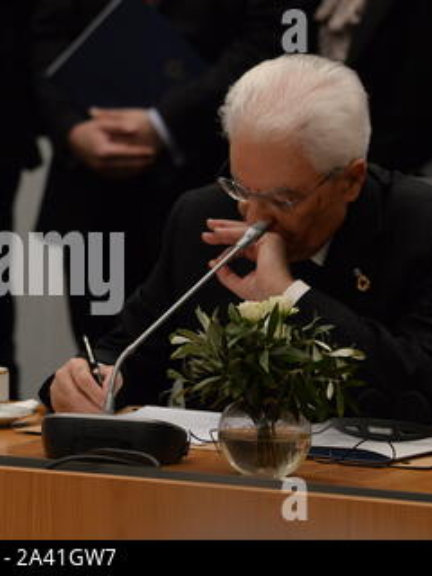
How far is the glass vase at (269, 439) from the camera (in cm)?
701.3
